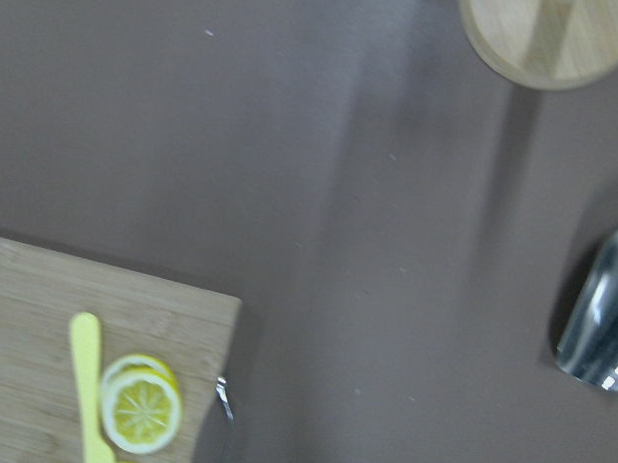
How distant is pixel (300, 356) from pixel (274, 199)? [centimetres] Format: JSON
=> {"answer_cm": 12.8}
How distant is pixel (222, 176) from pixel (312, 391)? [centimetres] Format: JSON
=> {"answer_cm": 18.8}
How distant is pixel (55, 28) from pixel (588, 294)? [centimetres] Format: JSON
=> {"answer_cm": 46.9}
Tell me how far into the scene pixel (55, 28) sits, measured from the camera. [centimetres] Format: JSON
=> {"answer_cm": 37.9}
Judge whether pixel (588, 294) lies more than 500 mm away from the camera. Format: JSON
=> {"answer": false}
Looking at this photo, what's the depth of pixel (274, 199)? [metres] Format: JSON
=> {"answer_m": 0.372}
